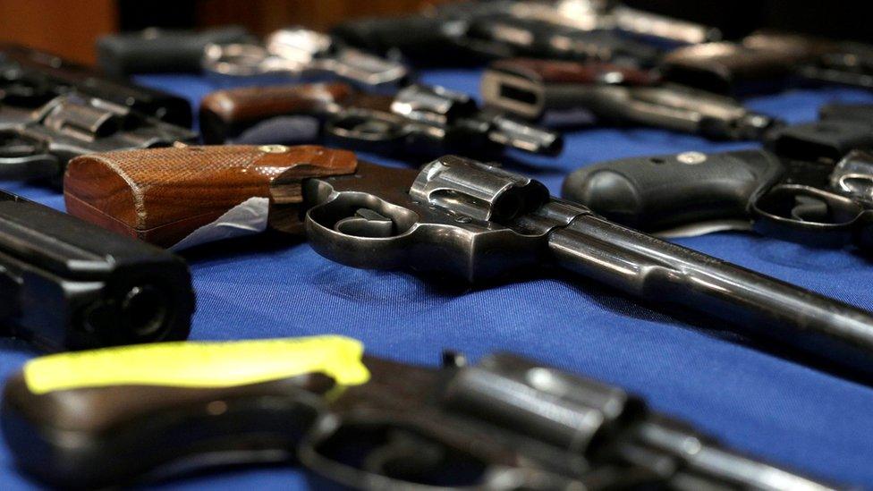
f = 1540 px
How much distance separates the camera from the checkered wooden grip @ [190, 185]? 55.6 cm.
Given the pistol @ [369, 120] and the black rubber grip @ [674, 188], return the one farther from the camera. The pistol.
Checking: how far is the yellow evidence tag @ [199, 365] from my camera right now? 44.0 cm.
